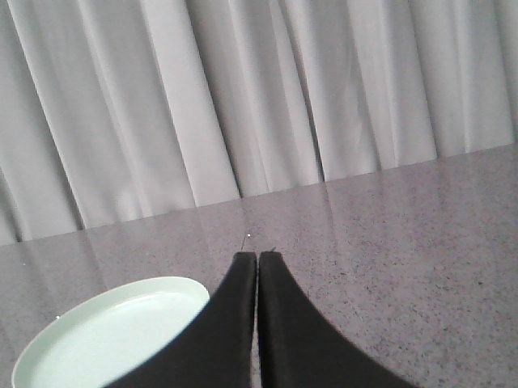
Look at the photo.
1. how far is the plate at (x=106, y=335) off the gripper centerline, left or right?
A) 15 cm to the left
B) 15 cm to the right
A)
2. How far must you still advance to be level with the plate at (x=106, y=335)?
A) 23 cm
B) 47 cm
A)
